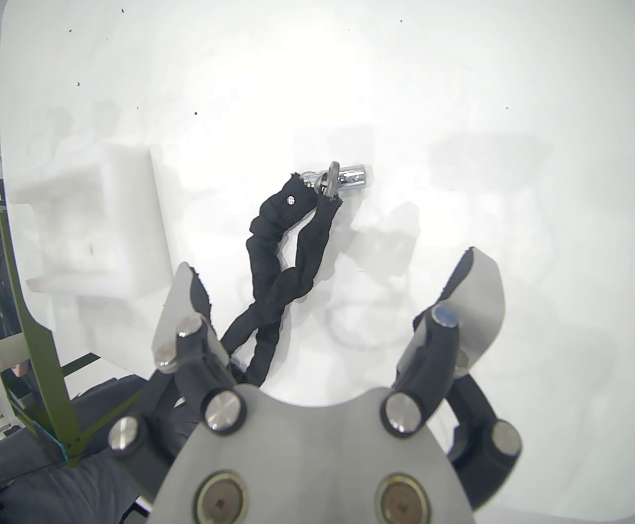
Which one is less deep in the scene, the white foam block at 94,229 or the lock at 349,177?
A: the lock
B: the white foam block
A: the lock

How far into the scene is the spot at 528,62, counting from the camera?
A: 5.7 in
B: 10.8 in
A: 5.7 in

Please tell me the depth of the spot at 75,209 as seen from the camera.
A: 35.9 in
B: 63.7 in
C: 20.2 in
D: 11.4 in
D: 11.4 in

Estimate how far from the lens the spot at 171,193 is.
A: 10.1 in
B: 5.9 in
A: 10.1 in

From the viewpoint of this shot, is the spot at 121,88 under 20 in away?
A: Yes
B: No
A: Yes

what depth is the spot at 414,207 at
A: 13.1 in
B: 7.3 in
B: 7.3 in

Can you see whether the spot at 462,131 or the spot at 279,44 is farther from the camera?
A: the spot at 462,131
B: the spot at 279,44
B: the spot at 279,44

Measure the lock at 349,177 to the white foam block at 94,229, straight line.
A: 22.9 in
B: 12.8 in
B: 12.8 in

